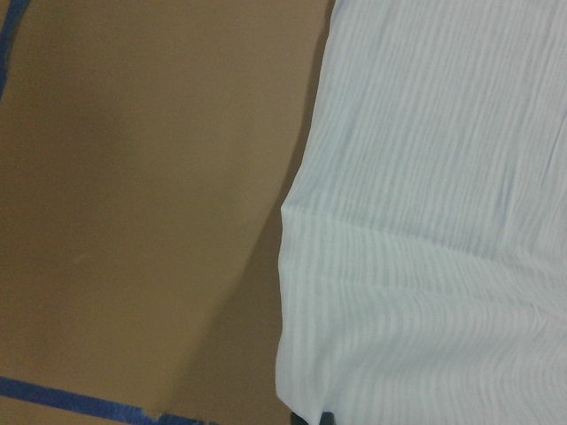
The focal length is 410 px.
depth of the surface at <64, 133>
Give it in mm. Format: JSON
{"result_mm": 218}
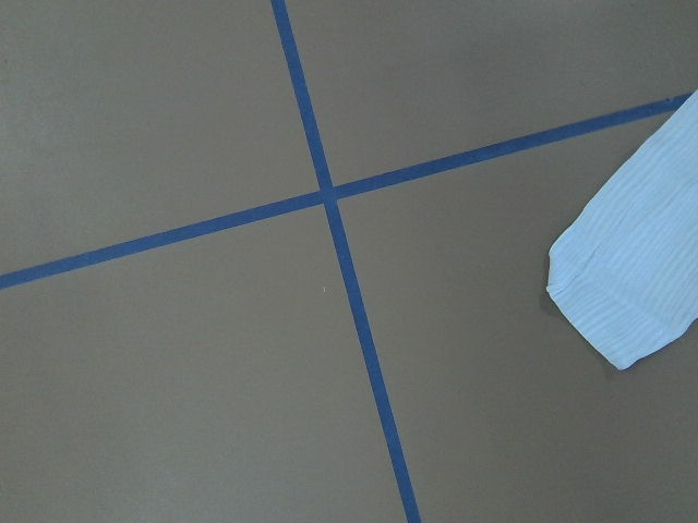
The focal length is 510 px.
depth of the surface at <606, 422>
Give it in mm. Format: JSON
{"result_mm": 379}
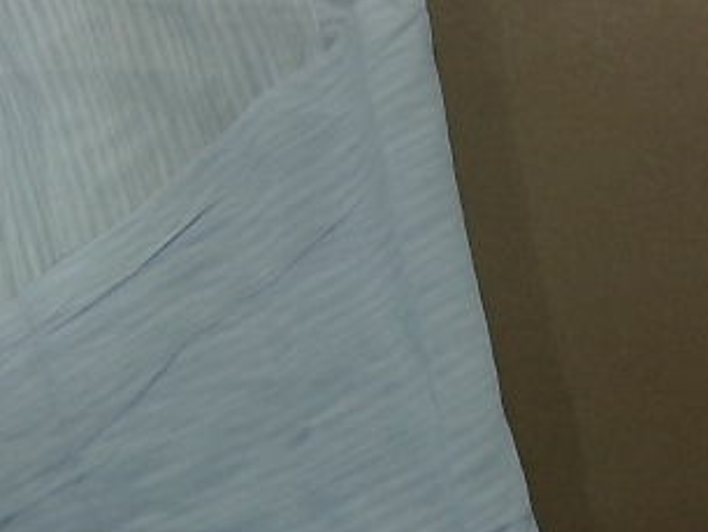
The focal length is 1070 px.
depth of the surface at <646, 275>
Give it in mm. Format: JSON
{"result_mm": 324}
